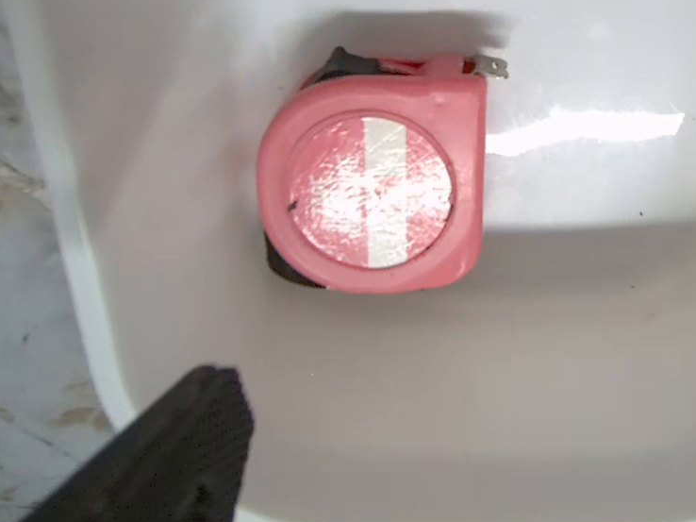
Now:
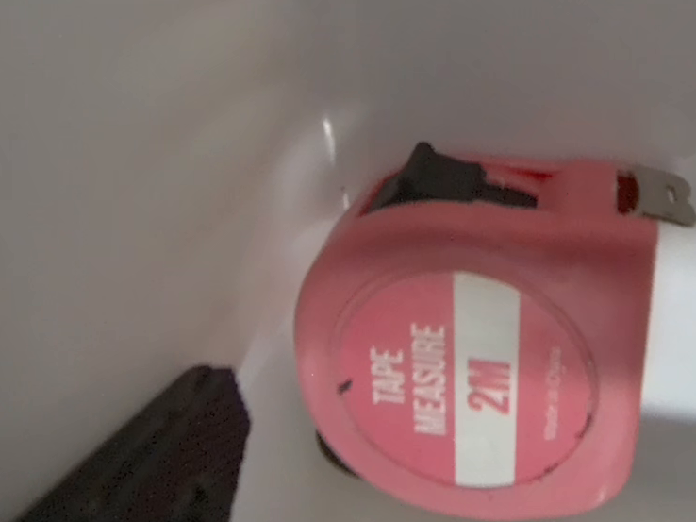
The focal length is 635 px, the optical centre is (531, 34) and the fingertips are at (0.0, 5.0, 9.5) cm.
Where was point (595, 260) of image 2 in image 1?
[449, 99]
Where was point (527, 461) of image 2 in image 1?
[414, 243]
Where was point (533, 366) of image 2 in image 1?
[414, 176]
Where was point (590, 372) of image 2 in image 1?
[450, 175]
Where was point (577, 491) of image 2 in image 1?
[447, 263]
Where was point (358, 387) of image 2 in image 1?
[302, 205]
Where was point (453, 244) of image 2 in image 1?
[360, 101]
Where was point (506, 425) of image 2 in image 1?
[400, 220]
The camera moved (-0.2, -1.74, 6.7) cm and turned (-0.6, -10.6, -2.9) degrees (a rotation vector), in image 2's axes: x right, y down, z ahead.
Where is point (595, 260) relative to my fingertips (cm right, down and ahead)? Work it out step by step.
In image 1: (449, 99)
Lens distortion: small
Without the rotation = (449, 99) rotated by (0.6, 10.6, 2.9) degrees = (564, 91)
Disparity in y = 91 − 260 = -169 px
Pixels from centre = 91 − 34 = 57 px
Depth = (focal length × move down − pixels from centre × move ahead) / disparity = (635 × (-1.74) − 57 × 6.7) / (-169) = (-1104.9 − 381.9) / (-169) = -1486.8 / (-169) = 8.8 cm
Right of the camera ≈ 0.9 cm
Down from the camera ≈ 2.9 cm
Offset = (right, down, depth) − fingertips = (0.9, 2.9, 8.8) − (0.0, 5.0, 9.5) = (0.9, -2.1, -0.7) cm
Would closing now pinch that exact spot? no
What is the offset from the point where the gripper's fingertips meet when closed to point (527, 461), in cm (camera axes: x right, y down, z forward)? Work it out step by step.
In image 1: (414, 243)
Lens distortion: small
Without the rotation = (414, 243) rotated by (0.6, 10.6, 2.9) degrees = (523, 229)
Disparity in y = 229 − 461 = -232 px
Pixels from centre = 229 − 34 = 195 px
Depth = (focal length × move down − pixels from centre × move ahead) / disparity = (635 × (-1.74) − 195 × 6.7) / (-232) = (-1104.9 − 1306.5) / (-232) = -2411.4 / (-232) = 10.4 cm
Right of the camera ≈ -0.1 cm
Down from the camera ≈ 6.5 cm
Offset = (right, down, depth) − fingertips = (-0.1, 6.5, 10.4) − (0.0, 5.0, 9.5) = (-0.1, 1.5, 0.9) cm
Would closing now pinch that exact spot? maybe
